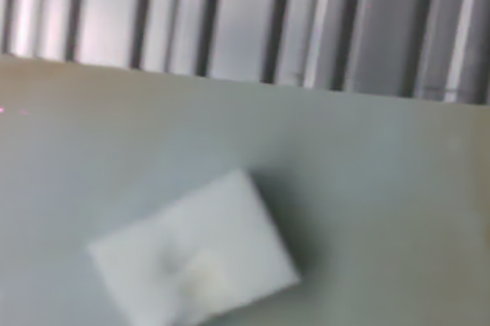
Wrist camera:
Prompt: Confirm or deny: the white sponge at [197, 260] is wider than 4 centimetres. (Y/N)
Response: Y

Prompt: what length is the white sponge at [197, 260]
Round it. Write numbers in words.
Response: ten centimetres

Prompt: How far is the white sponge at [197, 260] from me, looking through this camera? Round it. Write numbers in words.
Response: forty centimetres

